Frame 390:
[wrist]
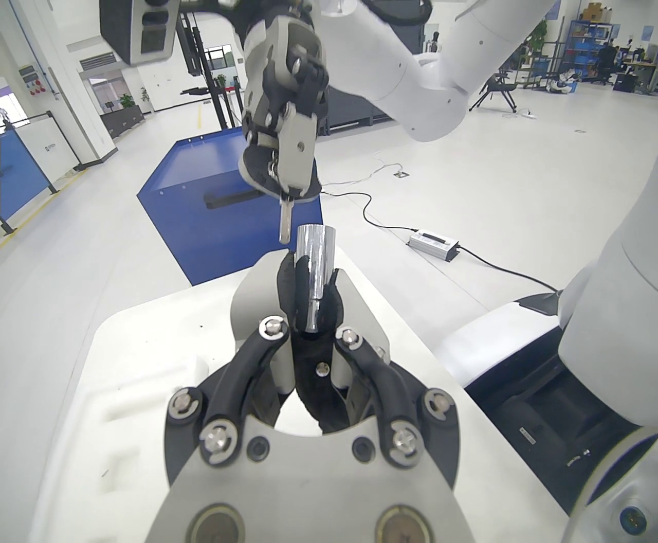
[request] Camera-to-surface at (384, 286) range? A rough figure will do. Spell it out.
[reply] one hundred thirty-six centimetres
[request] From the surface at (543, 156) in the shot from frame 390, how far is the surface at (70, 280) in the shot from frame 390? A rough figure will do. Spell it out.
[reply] four hundred forty-two centimetres
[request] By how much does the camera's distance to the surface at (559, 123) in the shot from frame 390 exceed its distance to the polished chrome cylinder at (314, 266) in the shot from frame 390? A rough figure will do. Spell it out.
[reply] two hundred ninety-eight centimetres
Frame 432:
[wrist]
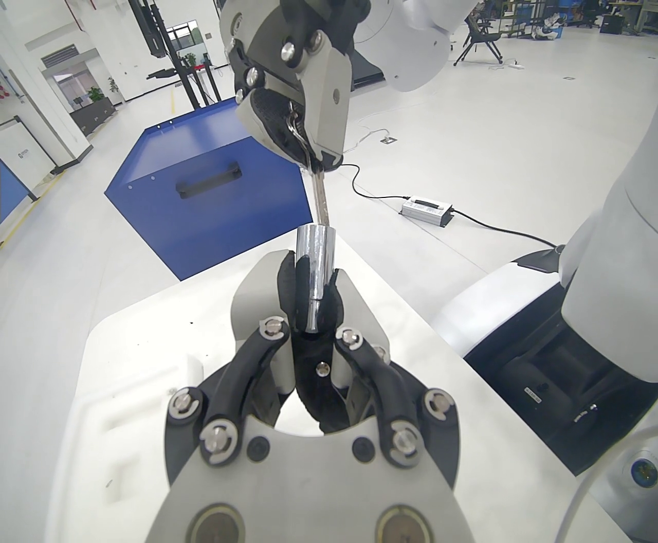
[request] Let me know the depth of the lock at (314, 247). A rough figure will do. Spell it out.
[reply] twelve centimetres
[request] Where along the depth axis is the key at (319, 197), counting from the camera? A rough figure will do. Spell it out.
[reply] thirteen centimetres
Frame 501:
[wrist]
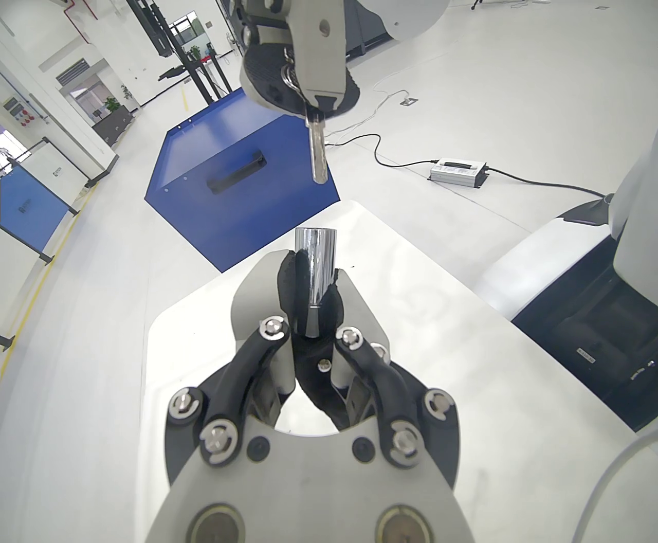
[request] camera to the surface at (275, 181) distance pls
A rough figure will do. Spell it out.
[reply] fifty-nine centimetres
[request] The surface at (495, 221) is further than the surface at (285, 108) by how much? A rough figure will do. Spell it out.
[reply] one hundred one centimetres
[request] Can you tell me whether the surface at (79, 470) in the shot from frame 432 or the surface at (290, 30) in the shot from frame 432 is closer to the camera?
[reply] the surface at (290, 30) in the shot from frame 432
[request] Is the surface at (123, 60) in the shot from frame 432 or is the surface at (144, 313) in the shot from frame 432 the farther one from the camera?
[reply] the surface at (123, 60) in the shot from frame 432
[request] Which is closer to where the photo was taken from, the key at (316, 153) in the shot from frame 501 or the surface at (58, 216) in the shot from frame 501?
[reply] the key at (316, 153) in the shot from frame 501
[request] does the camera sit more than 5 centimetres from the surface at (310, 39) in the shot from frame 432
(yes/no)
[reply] yes
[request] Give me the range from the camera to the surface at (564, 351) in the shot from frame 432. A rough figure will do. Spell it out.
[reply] fifty-six centimetres
